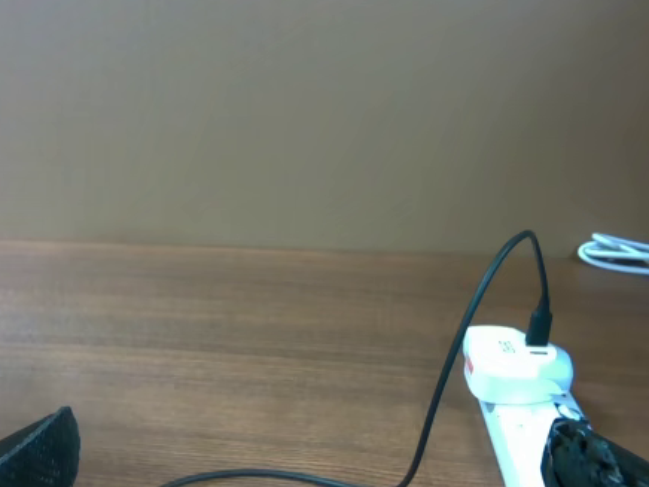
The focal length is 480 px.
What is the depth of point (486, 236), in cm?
63.0
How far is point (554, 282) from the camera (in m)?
0.570
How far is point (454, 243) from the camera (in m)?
0.637
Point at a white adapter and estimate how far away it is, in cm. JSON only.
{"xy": [517, 373], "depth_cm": 33.0}
